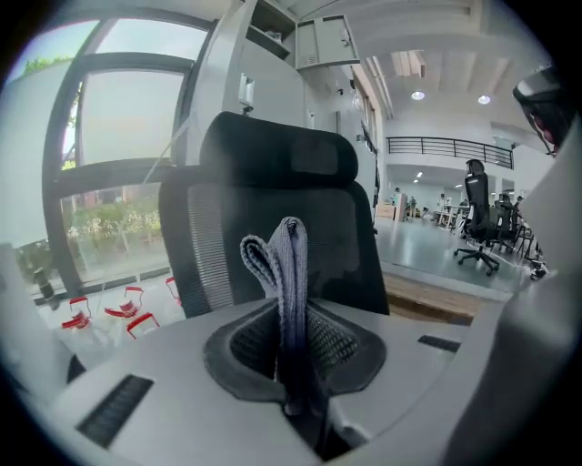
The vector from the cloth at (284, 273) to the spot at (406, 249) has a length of 2.142 m.
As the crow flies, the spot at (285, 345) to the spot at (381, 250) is 1.850 m.
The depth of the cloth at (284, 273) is 0.096 m.
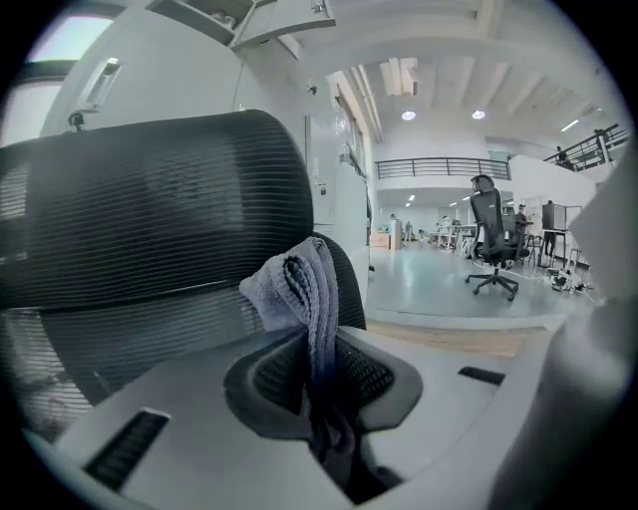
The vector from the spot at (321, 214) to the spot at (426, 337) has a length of 1.140 m.
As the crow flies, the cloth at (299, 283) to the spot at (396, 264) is 2.915 m.
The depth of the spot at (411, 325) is 1.059 m.
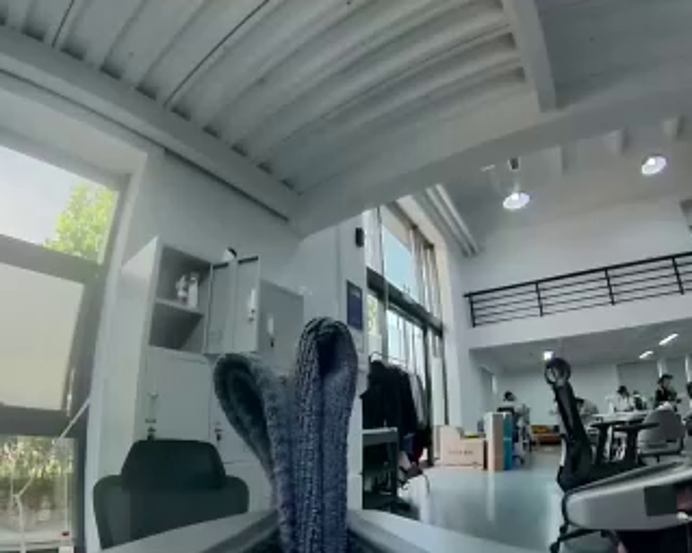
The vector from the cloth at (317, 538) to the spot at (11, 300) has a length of 2.022 m.
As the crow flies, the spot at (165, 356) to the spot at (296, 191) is 1.954 m.
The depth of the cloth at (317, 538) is 0.068 m.
